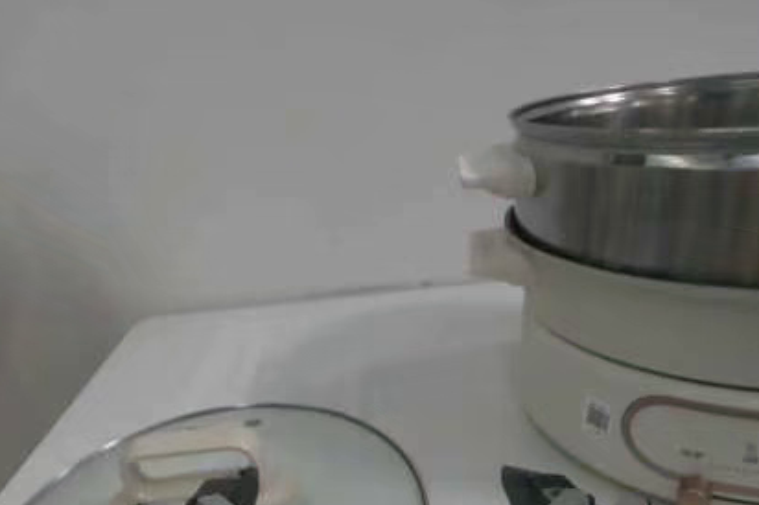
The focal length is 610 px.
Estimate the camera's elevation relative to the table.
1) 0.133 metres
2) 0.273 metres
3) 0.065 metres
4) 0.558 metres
2
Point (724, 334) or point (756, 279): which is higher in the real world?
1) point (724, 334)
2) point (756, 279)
2
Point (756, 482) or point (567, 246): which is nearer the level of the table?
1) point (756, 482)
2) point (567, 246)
1
